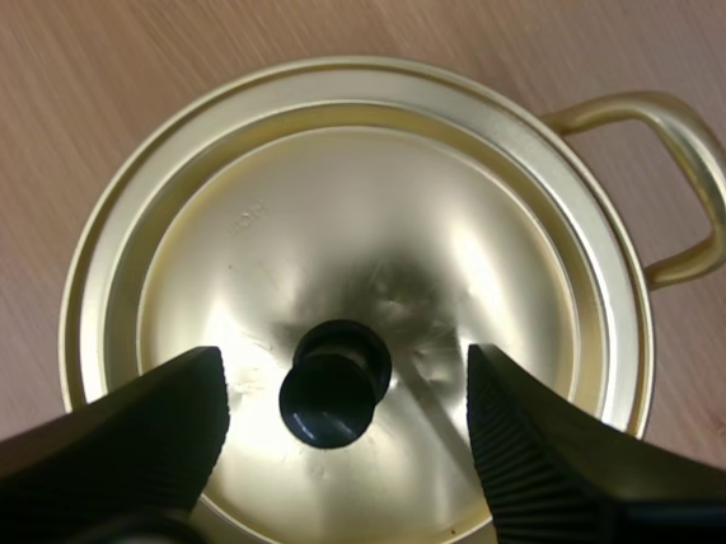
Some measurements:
- width of the black knob? Roughly is fine. Answer in a sentence.
- That'd be about 22 millimeters.
- Which is the closer of the two, the pot handle or the lid? Tell me briefly.
- Going with the pot handle.
